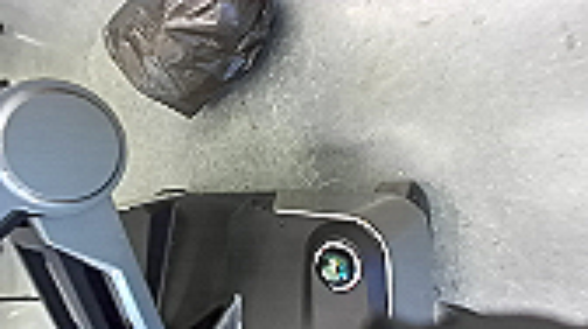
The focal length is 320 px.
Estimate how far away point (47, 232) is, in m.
0.28
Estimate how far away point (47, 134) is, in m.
0.28
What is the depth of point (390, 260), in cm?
32.8
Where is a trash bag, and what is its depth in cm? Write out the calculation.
Pixel: (187, 43)
Edges: (113, 57), (257, 57)
Size in pixels = 257 - 113 = 144 px
Actual size ~ 29.5 cm
Depth = focal length * actual size / size in pixels = 320 * 29.5 / 144 = 65.6 cm
